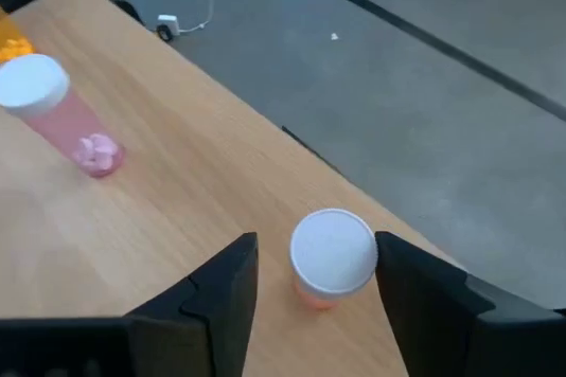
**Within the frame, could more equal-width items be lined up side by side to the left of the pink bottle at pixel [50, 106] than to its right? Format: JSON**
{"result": "no"}

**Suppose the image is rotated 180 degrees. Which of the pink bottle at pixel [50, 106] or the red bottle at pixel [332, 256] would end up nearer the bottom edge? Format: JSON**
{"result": "the pink bottle"}

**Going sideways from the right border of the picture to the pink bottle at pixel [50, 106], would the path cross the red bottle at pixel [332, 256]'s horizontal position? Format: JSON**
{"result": "yes"}

